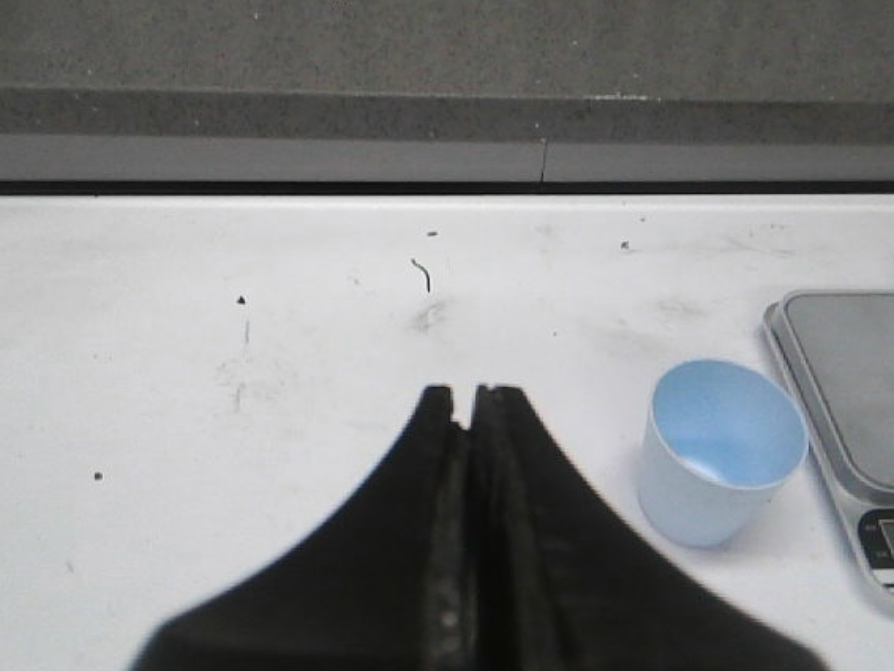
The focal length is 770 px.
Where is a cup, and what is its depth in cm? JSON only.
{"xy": [724, 442], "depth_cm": 44.1}
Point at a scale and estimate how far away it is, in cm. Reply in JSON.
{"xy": [885, 367], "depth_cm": 46.6}
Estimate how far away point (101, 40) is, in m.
0.578
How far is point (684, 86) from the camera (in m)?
0.576
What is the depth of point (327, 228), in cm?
58.5
